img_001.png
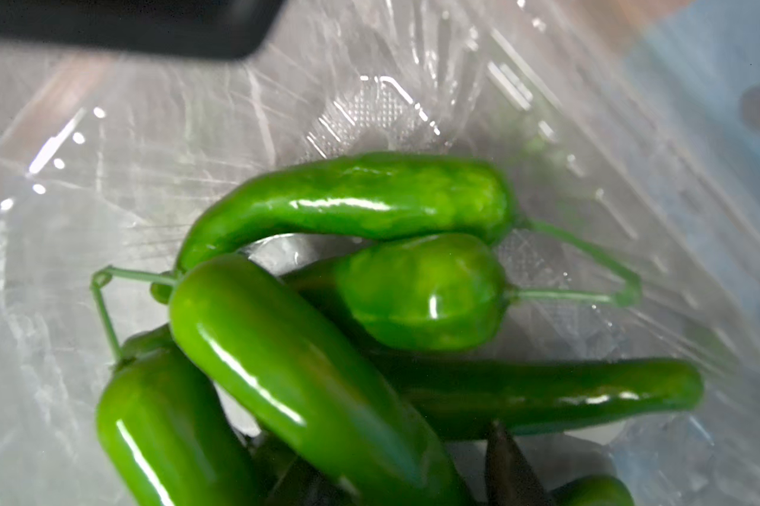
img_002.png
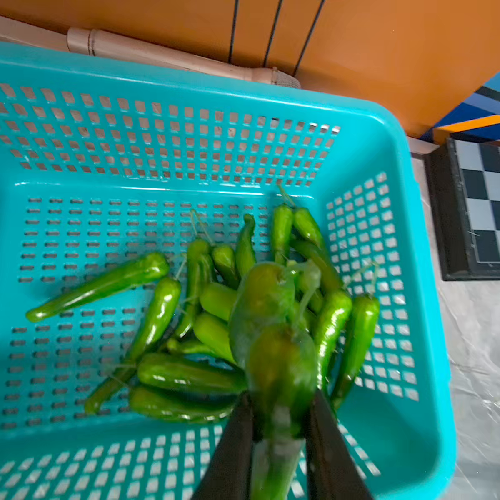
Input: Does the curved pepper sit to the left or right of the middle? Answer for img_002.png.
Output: right
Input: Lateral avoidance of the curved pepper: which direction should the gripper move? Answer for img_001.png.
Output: right
